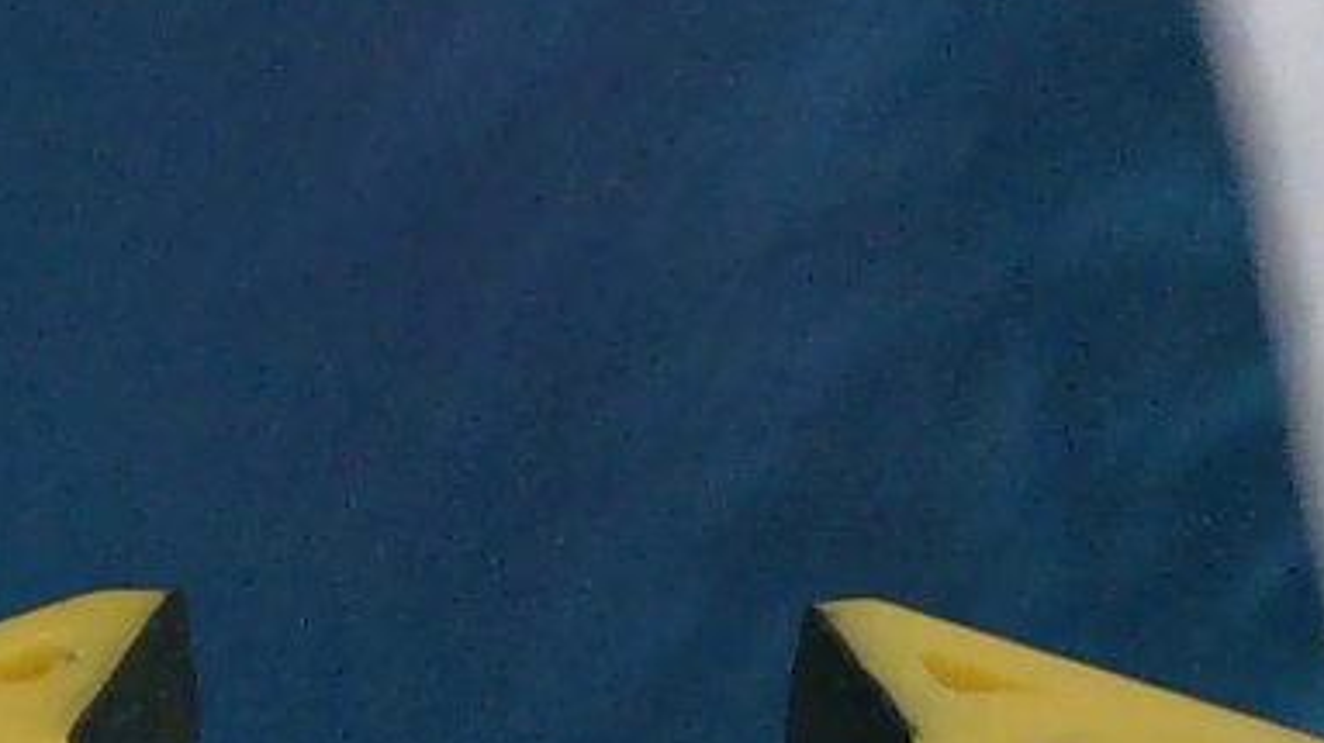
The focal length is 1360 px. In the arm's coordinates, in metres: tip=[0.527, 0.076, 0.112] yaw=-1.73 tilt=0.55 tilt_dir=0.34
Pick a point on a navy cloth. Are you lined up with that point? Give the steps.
Navy cloth: pixel (447, 98)
Where the gripper would land: (682, 436)
Error right in the picture ≈ -0.032 m
Error up in the picture ≈ 0.044 m
Picture right, in the arm's axes = (cos(yaw), sin(yaw)) = (cos(-1.73), sin(-1.73)) = (-0.159, -0.987)
Picture up, in the arm's axes = (-sin(yaw), cos(yaw)) = (0.987, -0.159)
Move = error right × picture right + error up × picture up = -0.032 × (-0.159, -0.987) + 0.044 × (0.987, -0.159) = (0.049, 0.025) m
Target = tip + move = (0.527, 0.076) + (0.049, 0.025) = (0.576, 0.101) m
Distance to move = √(0.049² + 0.025²) = 0.055 m
Lined up (within 0.02 m)? 0.055 ≥ 0.02, so no
